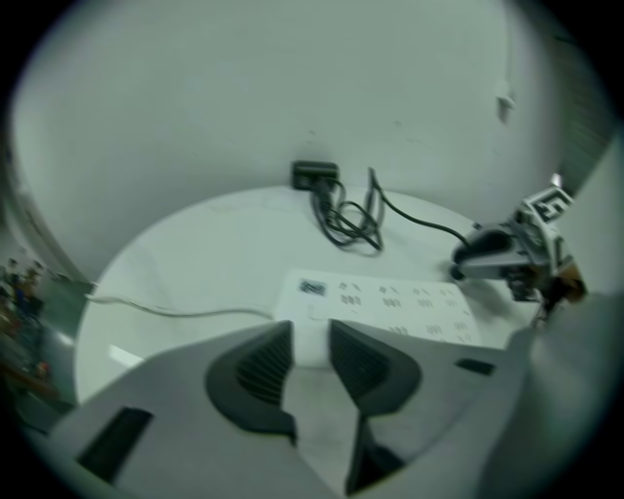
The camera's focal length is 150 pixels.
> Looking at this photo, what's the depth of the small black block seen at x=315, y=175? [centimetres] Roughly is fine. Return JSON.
{"answer_cm": 34}
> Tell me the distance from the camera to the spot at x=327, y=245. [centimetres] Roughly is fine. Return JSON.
{"answer_cm": 22}
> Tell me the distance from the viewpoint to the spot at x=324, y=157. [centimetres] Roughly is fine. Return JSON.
{"answer_cm": 37}
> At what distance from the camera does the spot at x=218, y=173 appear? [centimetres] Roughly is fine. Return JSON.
{"answer_cm": 37}
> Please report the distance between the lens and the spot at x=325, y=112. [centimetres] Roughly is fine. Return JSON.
{"answer_cm": 29}
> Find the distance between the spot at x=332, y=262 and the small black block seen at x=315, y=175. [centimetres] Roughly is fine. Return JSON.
{"answer_cm": 25}
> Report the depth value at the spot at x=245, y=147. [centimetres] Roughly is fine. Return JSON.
{"answer_cm": 33}
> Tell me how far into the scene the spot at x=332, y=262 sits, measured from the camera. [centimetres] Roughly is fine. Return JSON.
{"answer_cm": 20}
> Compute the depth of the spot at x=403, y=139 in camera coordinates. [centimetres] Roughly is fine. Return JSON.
{"answer_cm": 34}
